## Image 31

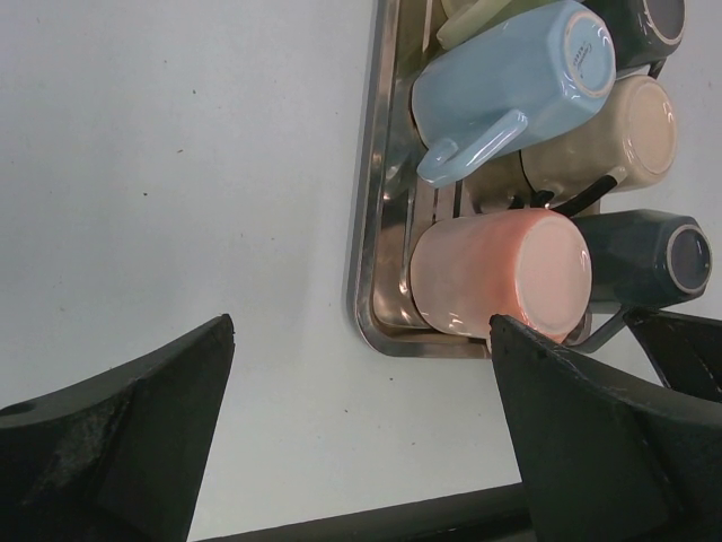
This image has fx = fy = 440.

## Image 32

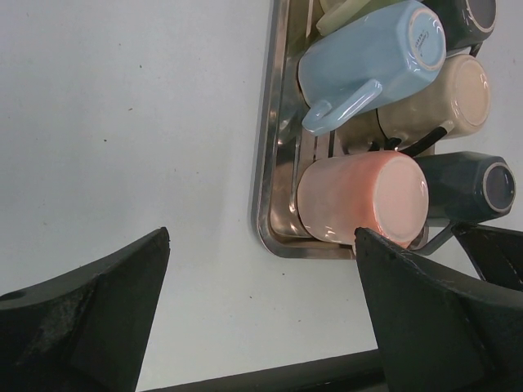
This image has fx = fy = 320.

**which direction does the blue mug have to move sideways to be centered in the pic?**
left

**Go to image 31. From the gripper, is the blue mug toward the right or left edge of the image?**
right

